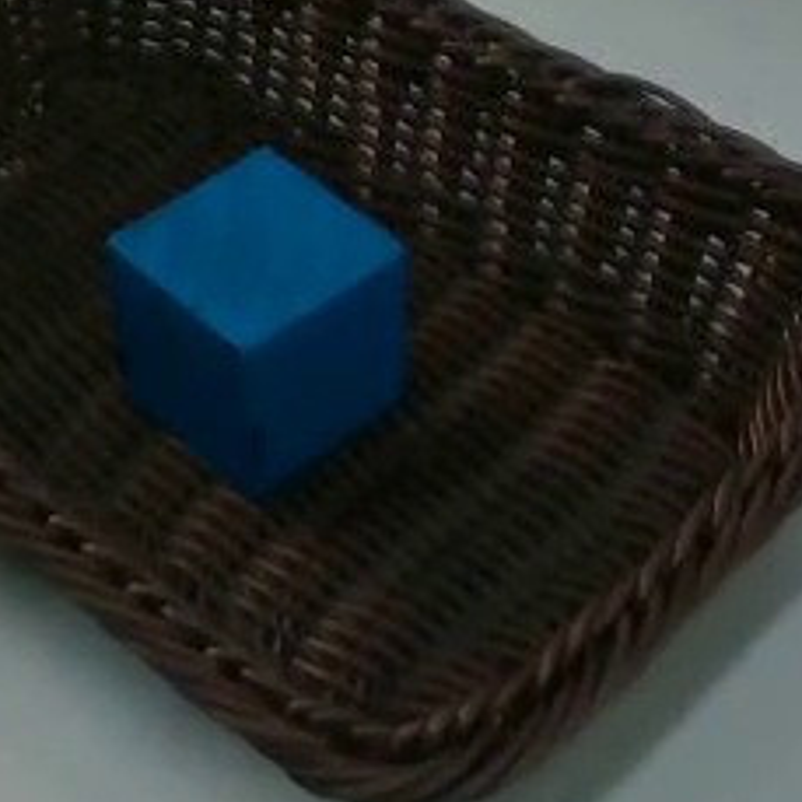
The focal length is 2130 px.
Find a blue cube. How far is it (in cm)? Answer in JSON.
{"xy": [257, 288], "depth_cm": 46.9}
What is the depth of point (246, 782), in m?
0.457
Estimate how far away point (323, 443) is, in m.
0.496
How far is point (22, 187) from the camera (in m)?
0.571
